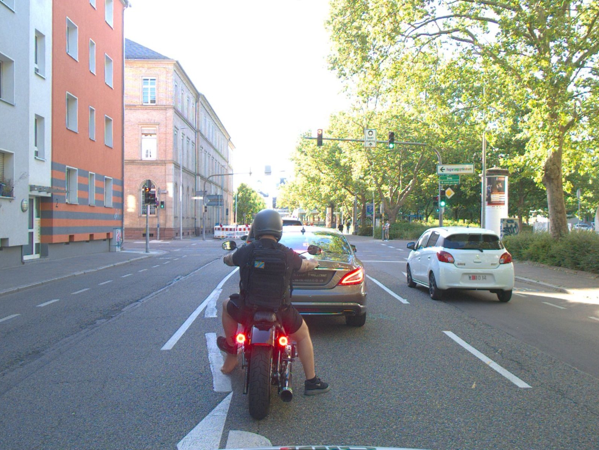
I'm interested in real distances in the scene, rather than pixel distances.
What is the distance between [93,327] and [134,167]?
40.7m

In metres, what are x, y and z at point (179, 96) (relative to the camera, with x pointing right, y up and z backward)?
(-10.13, 10.36, -50.95)

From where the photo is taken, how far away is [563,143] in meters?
23.6

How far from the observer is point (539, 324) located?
9412 millimetres

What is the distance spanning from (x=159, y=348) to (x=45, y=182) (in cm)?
1597

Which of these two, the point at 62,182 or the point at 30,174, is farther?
the point at 62,182

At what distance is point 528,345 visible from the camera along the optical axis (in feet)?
25.6

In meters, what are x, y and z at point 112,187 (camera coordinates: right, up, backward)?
(-9.14, 1.74, -29.55)

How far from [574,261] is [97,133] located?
20023 mm

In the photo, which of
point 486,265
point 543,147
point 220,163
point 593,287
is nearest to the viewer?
point 486,265

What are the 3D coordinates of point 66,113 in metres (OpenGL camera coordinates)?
(-8.94, 4.06, -23.08)

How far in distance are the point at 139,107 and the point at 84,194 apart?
24337 mm

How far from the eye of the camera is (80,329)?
29.3 feet

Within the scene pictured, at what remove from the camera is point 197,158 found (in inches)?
2387

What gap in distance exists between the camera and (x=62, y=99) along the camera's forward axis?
74.6 feet

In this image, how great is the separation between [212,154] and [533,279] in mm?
58476

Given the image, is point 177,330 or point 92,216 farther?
point 92,216

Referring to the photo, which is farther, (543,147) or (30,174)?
(543,147)

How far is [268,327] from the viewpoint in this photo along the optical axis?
474 cm

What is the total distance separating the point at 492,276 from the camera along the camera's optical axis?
1160cm

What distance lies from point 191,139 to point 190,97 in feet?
12.6

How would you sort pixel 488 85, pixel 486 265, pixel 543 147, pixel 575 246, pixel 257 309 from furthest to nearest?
pixel 488 85 → pixel 543 147 → pixel 575 246 → pixel 486 265 → pixel 257 309

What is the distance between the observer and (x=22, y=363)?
22.5 feet
